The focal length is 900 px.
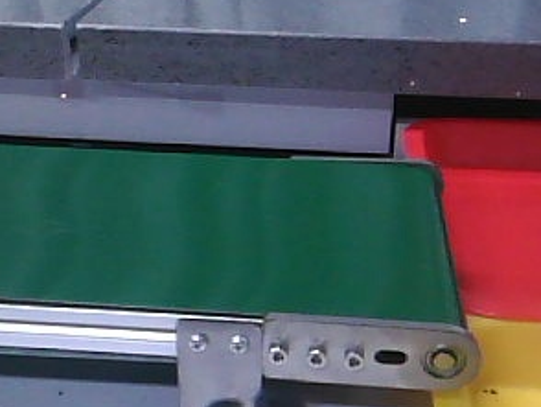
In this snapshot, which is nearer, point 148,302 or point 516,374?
point 148,302

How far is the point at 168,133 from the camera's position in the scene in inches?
25.85

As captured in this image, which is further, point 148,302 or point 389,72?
point 389,72

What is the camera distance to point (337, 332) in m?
0.339

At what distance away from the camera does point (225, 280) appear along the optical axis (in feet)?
1.205

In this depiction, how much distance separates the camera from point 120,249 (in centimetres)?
38.7

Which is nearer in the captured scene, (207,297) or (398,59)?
(207,297)

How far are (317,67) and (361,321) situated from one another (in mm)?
301

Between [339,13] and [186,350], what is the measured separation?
0.368m

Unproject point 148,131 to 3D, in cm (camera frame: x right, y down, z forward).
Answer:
(-8.9, -5.2, 65.7)

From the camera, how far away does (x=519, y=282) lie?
494mm

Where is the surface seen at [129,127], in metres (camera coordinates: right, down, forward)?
(-0.103, -0.055, 0.657)

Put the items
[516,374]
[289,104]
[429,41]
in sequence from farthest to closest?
[289,104] → [429,41] → [516,374]

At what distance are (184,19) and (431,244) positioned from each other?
31.1 cm

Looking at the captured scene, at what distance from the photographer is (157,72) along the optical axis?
2.043 feet

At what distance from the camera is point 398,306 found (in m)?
0.349

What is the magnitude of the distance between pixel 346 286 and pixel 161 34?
12.03 inches

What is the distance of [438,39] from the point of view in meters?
0.593

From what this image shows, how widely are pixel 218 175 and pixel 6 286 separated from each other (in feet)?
0.446

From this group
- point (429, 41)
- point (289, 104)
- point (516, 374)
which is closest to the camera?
point (516, 374)

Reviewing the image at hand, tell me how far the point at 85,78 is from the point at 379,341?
0.365 metres

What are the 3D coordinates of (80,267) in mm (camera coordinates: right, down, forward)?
(-79, 27, 374)

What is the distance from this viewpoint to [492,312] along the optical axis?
16.39 inches
